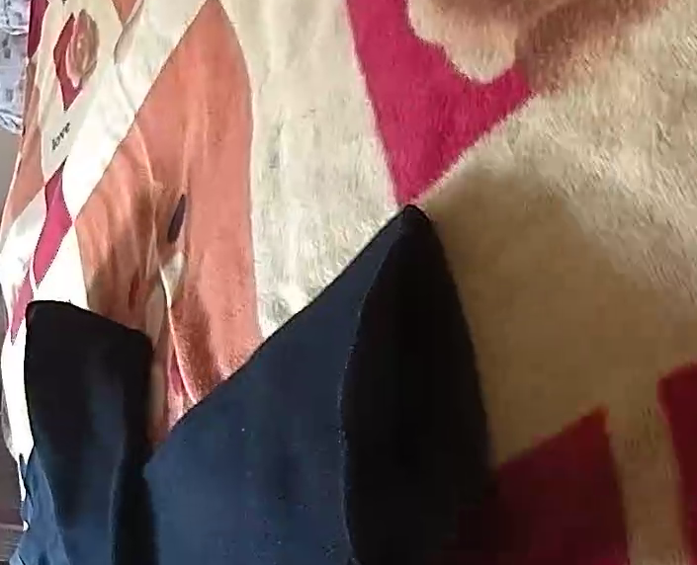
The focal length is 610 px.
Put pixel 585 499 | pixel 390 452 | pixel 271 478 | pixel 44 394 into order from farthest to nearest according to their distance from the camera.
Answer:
pixel 44 394
pixel 271 478
pixel 390 452
pixel 585 499

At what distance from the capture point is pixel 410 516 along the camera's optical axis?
11.6cm

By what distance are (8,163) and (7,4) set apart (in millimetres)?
768

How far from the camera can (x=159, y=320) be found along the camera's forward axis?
1.082 ft

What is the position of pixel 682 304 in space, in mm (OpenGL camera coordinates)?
(56, -2, -92)

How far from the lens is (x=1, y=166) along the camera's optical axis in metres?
1.66

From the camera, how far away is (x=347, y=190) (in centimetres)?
19.8

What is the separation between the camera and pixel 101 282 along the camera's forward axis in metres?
0.46

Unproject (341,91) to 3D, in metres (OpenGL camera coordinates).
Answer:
(-0.003, 0.073, -0.223)

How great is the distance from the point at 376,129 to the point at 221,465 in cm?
13.0

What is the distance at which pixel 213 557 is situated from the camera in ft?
0.68

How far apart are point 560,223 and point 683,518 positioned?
0.06m

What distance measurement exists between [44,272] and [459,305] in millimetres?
533

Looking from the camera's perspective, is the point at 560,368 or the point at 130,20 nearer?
the point at 560,368

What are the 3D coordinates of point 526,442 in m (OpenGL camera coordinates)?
(0.035, -0.031, -0.112)

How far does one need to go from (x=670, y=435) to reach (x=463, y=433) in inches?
1.92

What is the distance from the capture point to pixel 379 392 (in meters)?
0.13

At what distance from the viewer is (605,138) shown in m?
0.12

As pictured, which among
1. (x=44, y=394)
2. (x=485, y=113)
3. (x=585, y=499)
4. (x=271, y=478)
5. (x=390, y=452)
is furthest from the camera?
(x=44, y=394)

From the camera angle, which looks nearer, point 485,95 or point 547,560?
point 547,560

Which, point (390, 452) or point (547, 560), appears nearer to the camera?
point (547, 560)

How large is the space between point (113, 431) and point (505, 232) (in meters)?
0.25

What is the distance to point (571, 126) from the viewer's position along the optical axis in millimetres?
123
